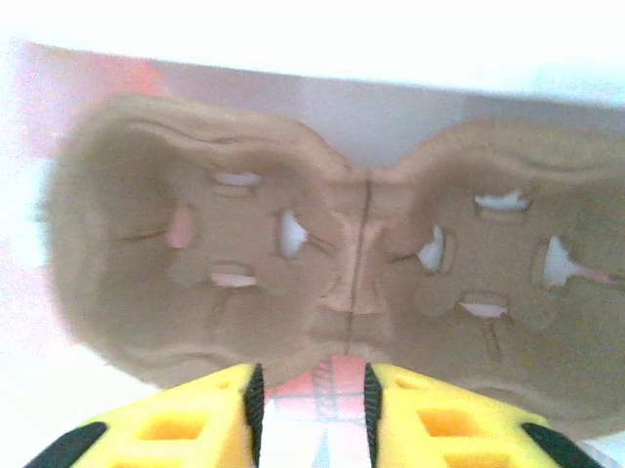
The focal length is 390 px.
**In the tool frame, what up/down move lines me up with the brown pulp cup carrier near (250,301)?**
down 0.032 m

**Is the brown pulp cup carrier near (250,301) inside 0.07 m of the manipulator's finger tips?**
nope

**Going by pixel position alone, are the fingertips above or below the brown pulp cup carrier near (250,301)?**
below

